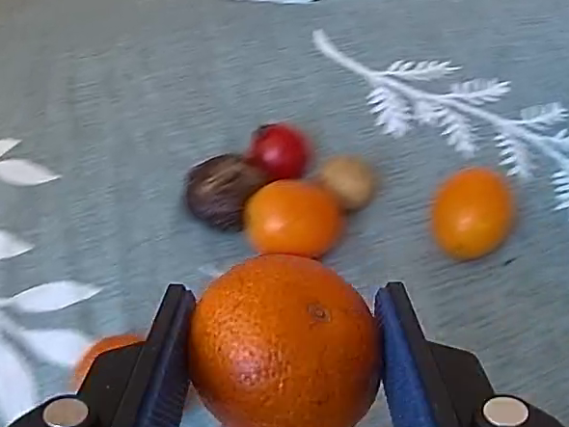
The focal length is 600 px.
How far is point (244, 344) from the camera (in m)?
0.098
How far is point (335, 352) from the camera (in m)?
0.099
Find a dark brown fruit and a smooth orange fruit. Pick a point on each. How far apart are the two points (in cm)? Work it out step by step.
Dark brown fruit: pixel (219, 184), depth ≈ 27.1 cm
Smooth orange fruit: pixel (471, 210), depth ≈ 25.1 cm
Offset across the image ≈ 11.2 cm
Depth offset = 27.1 - 25.1 = 2.0 cm
Straight-line distance = sqrt(offset across the image^2 + depth offset^2) = sqrt(11.2^2 + 2.0^2) = 11.4 cm
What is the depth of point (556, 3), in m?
0.435
